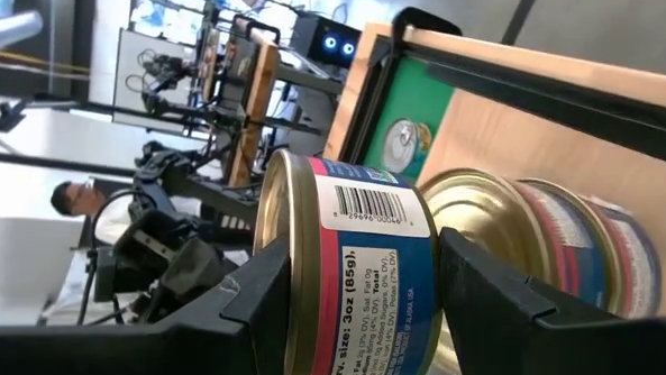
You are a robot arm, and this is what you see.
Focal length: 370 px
Operator: Could you work out the distance between the pink-and-blue labelled can at column 352, row 267 and the spot at column 293, row 40 in centimetres?
Robot: About 254.6 centimeters
Operator: Could you work out the distance between the spot at column 416, row 365 and the spot at column 265, row 58 in centimetres?
Robot: About 162.3 centimeters
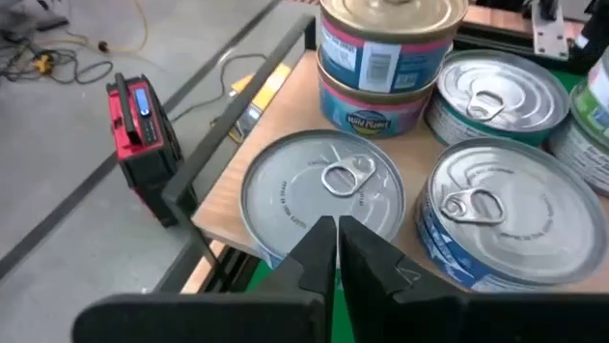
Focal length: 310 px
Operator: Could you work out the distance between the corner tin at column 320, row 190 and the spot at column 423, row 110 in centimetres?
Robot: About 12.3 centimeters
Operator: Could you work out the distance between the spot at column 192, row 156 and the spot at column 370, row 326 in centimetres?
Robot: About 13.8 centimeters
